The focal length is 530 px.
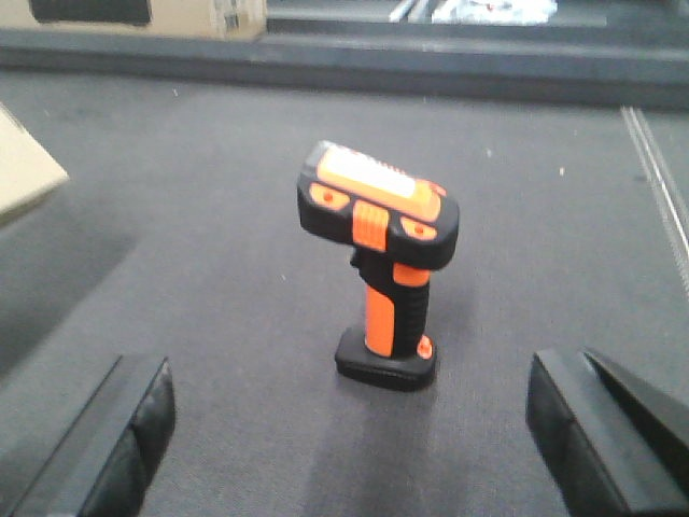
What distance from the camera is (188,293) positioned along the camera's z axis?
0.524 m

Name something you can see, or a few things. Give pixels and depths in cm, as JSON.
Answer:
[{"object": "package", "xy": [24, 166], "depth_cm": 46.5}, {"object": "scanner gun", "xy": [382, 270], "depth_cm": 36.2}]

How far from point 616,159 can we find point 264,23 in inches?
31.18

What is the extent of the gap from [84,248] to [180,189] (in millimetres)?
141

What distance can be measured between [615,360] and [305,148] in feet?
1.576

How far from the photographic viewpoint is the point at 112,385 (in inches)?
3.92

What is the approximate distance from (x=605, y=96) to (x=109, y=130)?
757mm

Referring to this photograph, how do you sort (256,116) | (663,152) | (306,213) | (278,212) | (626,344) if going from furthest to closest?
(256,116), (663,152), (278,212), (626,344), (306,213)

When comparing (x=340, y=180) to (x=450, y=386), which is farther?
(x=450, y=386)

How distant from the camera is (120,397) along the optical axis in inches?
3.78

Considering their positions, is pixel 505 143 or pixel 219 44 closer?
pixel 505 143

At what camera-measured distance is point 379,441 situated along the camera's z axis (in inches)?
15.30

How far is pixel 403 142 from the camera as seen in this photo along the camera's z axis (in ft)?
2.501

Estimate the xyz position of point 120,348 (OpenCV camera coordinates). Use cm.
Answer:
(-19.8, 9.2, 47.0)

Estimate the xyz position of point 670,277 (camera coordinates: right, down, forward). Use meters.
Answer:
(0.306, 0.032, 0.517)

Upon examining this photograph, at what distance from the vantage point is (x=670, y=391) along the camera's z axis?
41.2 centimetres

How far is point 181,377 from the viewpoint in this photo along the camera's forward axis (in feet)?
1.453

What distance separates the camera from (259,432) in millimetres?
398
